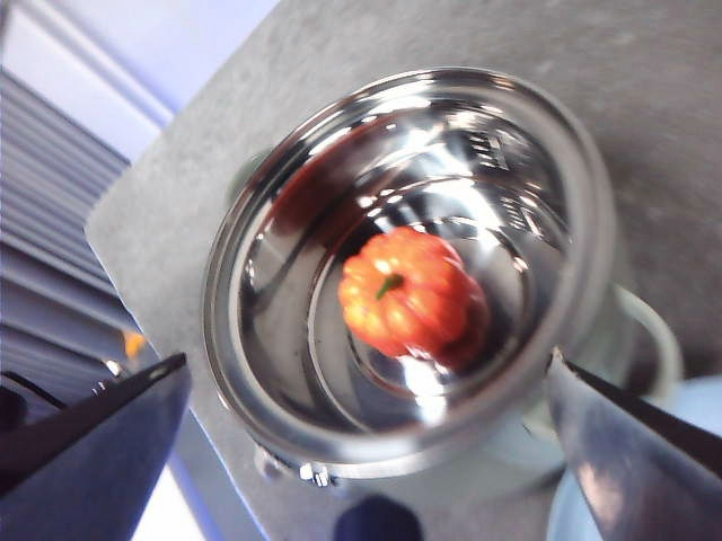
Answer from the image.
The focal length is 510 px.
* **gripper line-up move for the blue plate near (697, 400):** 177 millimeters right / 93 millimeters down
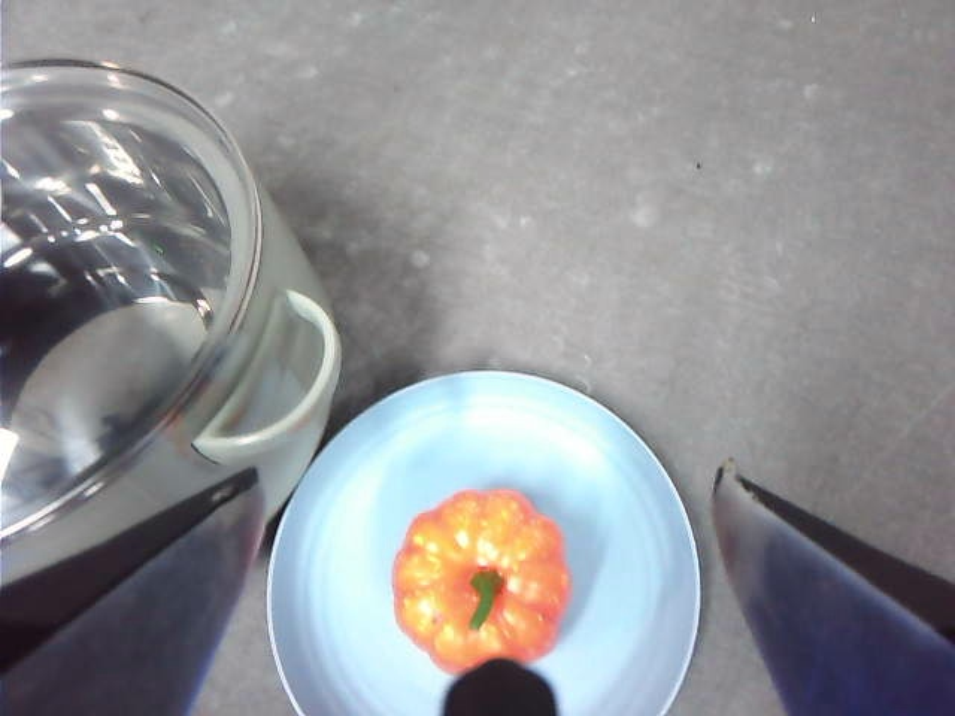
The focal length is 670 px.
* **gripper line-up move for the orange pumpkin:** 2 millimeters left / 114 millimeters down
